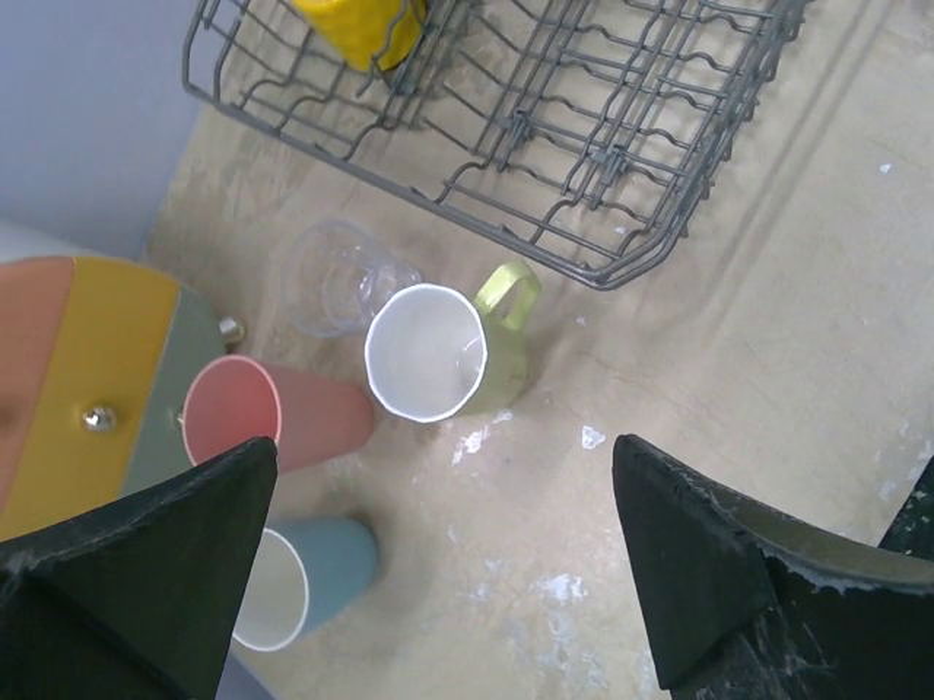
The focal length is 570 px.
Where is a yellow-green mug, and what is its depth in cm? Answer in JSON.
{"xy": [445, 358], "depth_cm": 44.6}
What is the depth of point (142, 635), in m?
0.088
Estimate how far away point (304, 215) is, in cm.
53.0
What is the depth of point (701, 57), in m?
0.398
